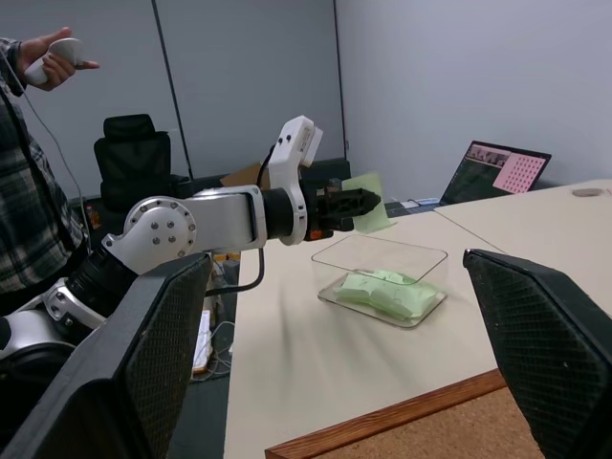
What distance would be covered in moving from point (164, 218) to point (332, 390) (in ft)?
0.659

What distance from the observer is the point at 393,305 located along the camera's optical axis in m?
0.413

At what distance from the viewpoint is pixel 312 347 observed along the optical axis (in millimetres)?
387

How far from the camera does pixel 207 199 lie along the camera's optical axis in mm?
307

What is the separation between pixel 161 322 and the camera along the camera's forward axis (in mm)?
69

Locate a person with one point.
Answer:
(33, 163)

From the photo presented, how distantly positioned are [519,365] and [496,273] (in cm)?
2.1

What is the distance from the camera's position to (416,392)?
306 mm

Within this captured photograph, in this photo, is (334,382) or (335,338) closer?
(334,382)

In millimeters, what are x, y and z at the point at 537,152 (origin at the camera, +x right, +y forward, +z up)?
(604, 952, 195)

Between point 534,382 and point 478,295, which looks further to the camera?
point 478,295

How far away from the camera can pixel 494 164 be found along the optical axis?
108.9cm

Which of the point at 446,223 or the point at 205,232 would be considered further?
the point at 446,223

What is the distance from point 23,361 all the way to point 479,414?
312 millimetres

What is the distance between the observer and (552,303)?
6.8 centimetres

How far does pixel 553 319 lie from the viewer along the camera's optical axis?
0.067 meters

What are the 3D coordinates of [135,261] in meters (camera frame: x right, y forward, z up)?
(-0.126, 0.286, -0.025)
